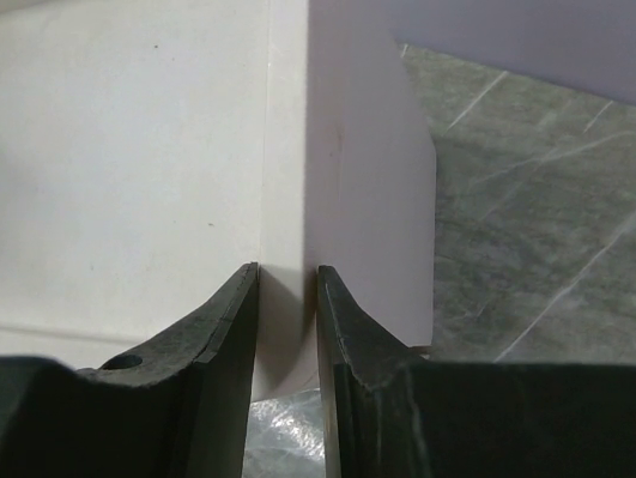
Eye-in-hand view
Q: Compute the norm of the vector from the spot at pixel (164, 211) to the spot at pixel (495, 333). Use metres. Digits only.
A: 0.269
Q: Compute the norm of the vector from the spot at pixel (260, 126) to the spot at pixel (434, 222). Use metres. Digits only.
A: 0.231
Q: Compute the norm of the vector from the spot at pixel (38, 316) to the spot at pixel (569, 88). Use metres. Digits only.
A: 0.388
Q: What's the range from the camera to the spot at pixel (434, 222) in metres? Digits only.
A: 0.373
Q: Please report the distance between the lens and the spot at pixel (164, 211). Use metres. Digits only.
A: 0.180
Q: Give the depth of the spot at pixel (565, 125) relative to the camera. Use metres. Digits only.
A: 0.362
